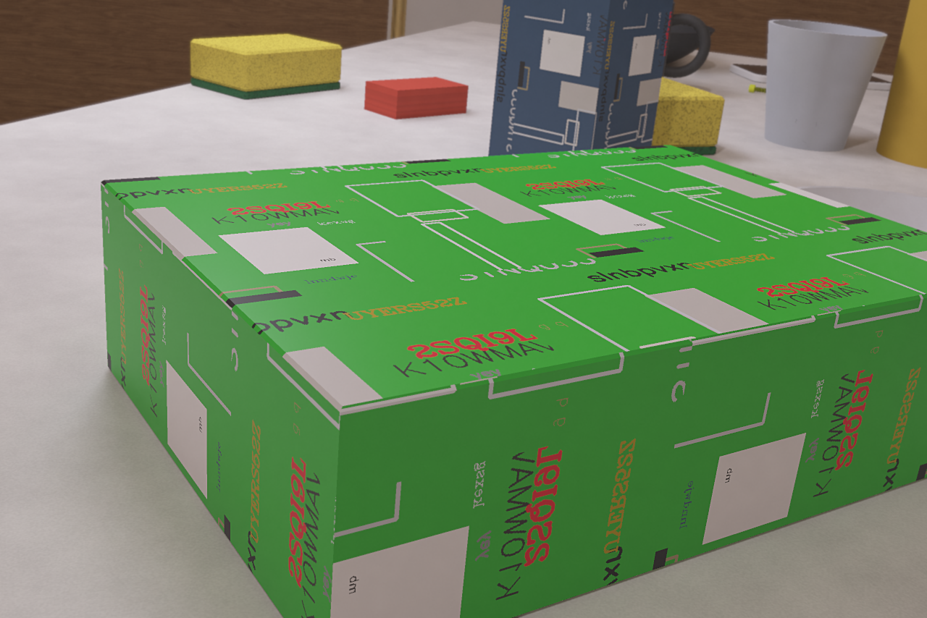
Euclidean the sponge at (265,66)–the cup at (817,82): 0.395 metres
more remote of the spot at pixel (69,191) and the cup at (817,82): the cup at (817,82)
additional distance the block at (416,98) beyond the spot at pixel (373,543): 0.548 metres
Distance (the block at (416,98), the spot at pixel (747,475)): 0.535 metres
the sponge at (265,66) z distance from camera: 0.777 metres
camera distance the spot at pixel (908,205) minus the spot at pixel (779,287): 0.280 metres
